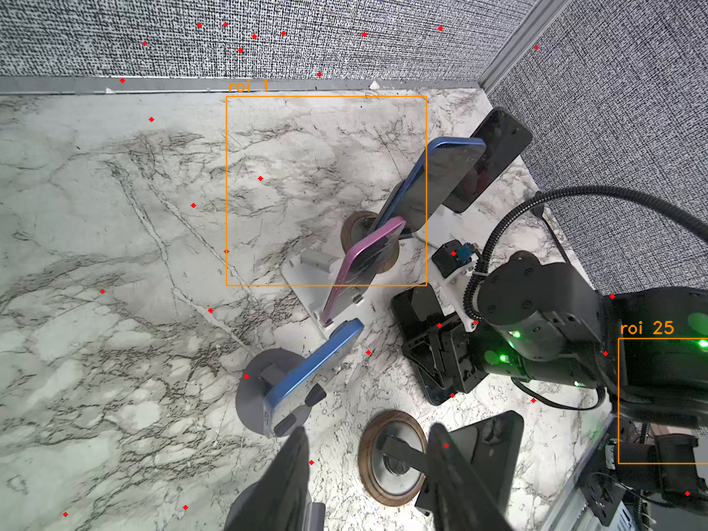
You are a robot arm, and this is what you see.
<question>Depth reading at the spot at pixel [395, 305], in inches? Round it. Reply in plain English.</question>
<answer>In camera coordinates, the spot at pixel [395, 305] has a depth of 16 inches.</answer>
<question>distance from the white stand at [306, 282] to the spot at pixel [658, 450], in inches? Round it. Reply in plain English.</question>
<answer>From the white stand at [306, 282] to the spot at pixel [658, 450] it is 23 inches.</answer>
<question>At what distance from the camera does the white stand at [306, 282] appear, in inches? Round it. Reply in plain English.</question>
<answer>The white stand at [306, 282] is at a depth of 15 inches.</answer>
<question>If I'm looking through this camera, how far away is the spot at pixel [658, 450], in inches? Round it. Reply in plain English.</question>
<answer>The spot at pixel [658, 450] sits 17 inches from the camera.</answer>
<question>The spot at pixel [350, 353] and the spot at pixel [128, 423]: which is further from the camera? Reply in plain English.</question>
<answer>Of the spot at pixel [350, 353] and the spot at pixel [128, 423], the one with the larger depth is the spot at pixel [350, 353].</answer>
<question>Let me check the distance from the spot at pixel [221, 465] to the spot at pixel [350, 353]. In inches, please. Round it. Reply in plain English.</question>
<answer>The actual distance between the spot at pixel [221, 465] and the spot at pixel [350, 353] is close to 7 inches.</answer>
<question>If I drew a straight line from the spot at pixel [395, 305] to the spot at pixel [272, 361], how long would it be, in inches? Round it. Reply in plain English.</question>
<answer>The 3D distance between the spot at pixel [395, 305] and the spot at pixel [272, 361] comes to 7 inches.</answer>
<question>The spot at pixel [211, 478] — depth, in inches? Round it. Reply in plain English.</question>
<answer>The distance from the camera to the spot at pixel [211, 478] comes out to 11 inches.</answer>
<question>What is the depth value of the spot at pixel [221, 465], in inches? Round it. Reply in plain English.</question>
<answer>The spot at pixel [221, 465] lies at roughly 11 inches from the camera.</answer>
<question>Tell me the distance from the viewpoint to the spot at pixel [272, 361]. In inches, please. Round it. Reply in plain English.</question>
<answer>The distance between the lens and the spot at pixel [272, 361] is 13 inches.</answer>
